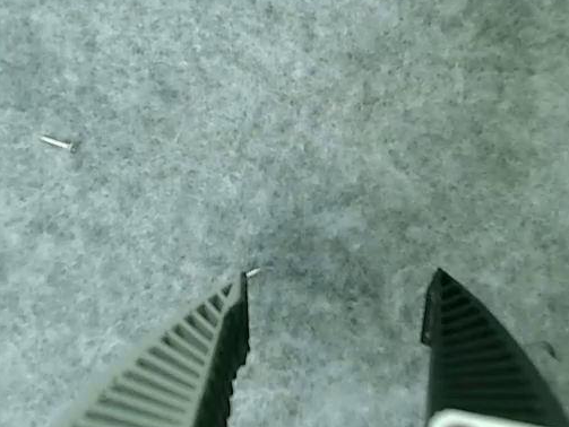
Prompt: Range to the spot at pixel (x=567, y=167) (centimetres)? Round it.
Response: 14 cm from the camera.

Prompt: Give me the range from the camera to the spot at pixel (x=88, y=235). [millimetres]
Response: Somewhere near 146 mm.

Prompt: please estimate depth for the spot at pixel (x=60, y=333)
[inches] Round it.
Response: About 6 in from the camera.

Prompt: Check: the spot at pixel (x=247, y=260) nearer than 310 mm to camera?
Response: Yes.

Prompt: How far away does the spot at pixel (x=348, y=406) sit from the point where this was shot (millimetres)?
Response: I'd say 151 mm.

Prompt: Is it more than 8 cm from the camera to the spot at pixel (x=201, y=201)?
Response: Yes.

